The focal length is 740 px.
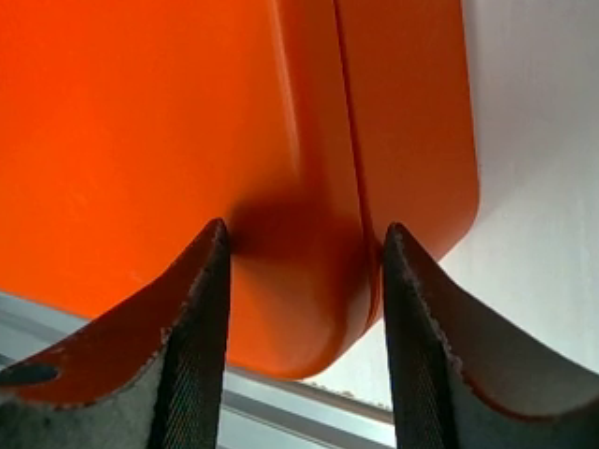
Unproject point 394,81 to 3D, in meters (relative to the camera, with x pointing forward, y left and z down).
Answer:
(0.149, -0.019, -0.030)

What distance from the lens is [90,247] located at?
186 millimetres

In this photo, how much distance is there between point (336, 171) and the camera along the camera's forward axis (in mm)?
136

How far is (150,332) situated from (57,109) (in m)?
0.10

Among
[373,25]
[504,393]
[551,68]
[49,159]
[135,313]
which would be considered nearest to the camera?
[504,393]

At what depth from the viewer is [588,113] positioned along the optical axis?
16.1cm

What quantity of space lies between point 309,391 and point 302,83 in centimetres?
15.5

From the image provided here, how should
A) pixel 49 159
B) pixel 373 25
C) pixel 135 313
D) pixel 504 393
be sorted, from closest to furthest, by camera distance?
pixel 504 393, pixel 135 313, pixel 373 25, pixel 49 159

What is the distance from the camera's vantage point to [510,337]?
92 millimetres

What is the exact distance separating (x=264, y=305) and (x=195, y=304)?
51 millimetres

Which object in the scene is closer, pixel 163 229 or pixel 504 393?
pixel 504 393

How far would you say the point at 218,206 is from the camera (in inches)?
5.97

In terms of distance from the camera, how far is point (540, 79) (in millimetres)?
165

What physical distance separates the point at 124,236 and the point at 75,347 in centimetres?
8.9

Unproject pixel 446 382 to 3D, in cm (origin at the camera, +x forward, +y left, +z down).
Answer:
(7.8, -1.6, 1.7)

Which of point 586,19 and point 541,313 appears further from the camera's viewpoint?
point 541,313

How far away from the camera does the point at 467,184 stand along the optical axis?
0.18m

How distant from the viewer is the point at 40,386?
2.87 inches

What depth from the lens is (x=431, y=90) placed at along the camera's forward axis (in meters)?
0.16

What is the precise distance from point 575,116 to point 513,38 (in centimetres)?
2.3

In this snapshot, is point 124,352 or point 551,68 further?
point 551,68

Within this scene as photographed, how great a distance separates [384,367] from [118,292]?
90 mm

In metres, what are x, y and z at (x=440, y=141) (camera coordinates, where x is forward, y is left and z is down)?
(0.168, -0.033, -0.019)
